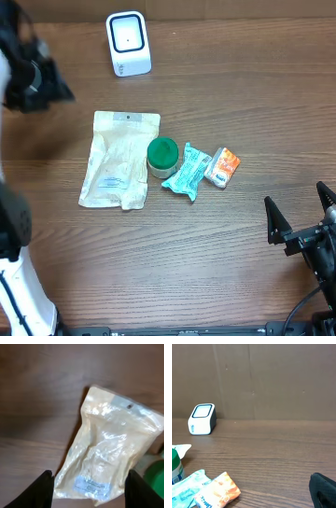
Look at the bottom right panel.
Prompt: Relative to the camera, is the orange packet at pixel [217, 490] nearer than the cardboard wall at pixel [277, 376]?
A. No
B. Yes
Response: B

Prompt: How far back from the lens is the scanner at pixel [201, 419]?
A. 10.5 inches
B. 21.4 inches
Response: B

Prompt: Say whether pixel [195, 390] is located less than 10 inches from the camera that shot this.
A. No
B. Yes
Response: A

Prompt: how far is it the cardboard wall at pixel [277, 376] to the orange packet at pixel [217, 490]
A. 36.1 inches
B. 149.6 inches
C. 17.8 inches
D. 73.5 inches
Response: C

Prompt: Is it pixel [303, 431] or pixel [224, 477] that's closer to the camera?
A. pixel [224, 477]
B. pixel [303, 431]
Response: A

Prompt: The scanner at pixel [201, 419] to pixel [195, 390], how far?
A. 8.4 inches
B. 12.3 inches
Response: A

Prompt: From the camera's viewpoint, is pixel [333, 501] closer in than pixel [273, 443]?
A. Yes
B. No
Response: A

Prompt: Estimate depth: pixel [231, 427].
A. 23.8 inches
B. 44.4 inches
Response: A

